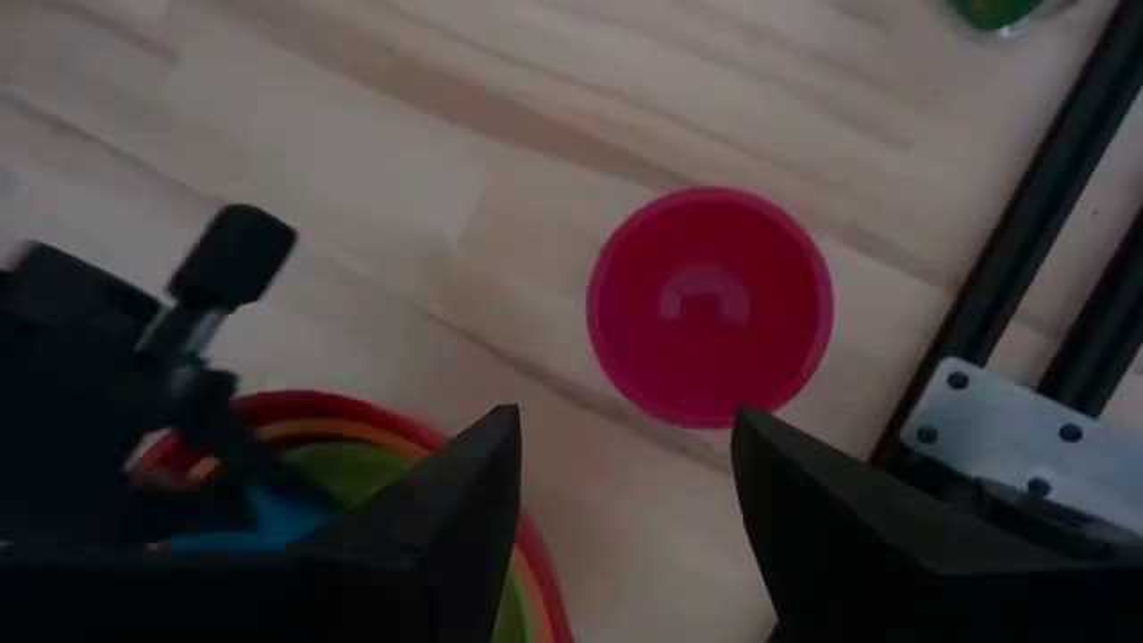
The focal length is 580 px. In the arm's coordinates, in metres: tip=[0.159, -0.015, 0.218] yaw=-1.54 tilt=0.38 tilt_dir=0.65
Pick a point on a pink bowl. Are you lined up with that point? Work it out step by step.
Pink bowl: at (709, 304)
Going straight down, the gripper lands at: (681, 339)
Offset right in the picture ≈ 0.015 m
Offset up in the picture ≈ 0.020 m
Picture right, in the arm's axes = (cos(yaw), sin(yaw)) = (cos(-1.54), sin(-1.54)) = (0.031, -1.000)
Picture up, in the arm's axes = (-sin(yaw), cos(yaw)) = (1.000, 0.031)
Move = offset right × picture right + offset up × picture up = 0.015 × (0.031, -1.000) + 0.020 × (1.000, 0.031) = (0.020, -0.014) m
Goal = tip + move = (0.159, -0.015) + (0.020, -0.014) = (0.179, -0.029) m
Distance to move = √(0.020² + (-0.014)²) = 0.024 m
Lined up (within 0.02 m)? 0.024 ≥ 0.02, so no
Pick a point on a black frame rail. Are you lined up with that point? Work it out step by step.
Black frame rail: at (1027, 234)
Going straight down, the gripper lands at: (681, 339)
Offset right in the picture ≈ 0.166 m
Offset up in the picture ≈ 0.054 m
Picture right, in the arm's axes = (cos(yaw), sin(yaw)) = (cos(-1.54), sin(-1.54)) = (0.031, -1.000)
Picture up, in the arm's axes = (-sin(yaw), cos(yaw)) = (1.000, 0.031)
Move = offset right × picture right + offset up × picture up = 0.166 × (0.031, -1.000) + 0.054 × (1.000, 0.031) = (0.059, -0.164) m
Goal = tip + move = (0.159, -0.015) + (0.059, -0.164) = (0.218, -0.179) m
Distance to move = √(0.059² + (-0.164)²) = 0.174 m
Lined up (within 0.02 m)? 0.174 ≥ 0.02, so no
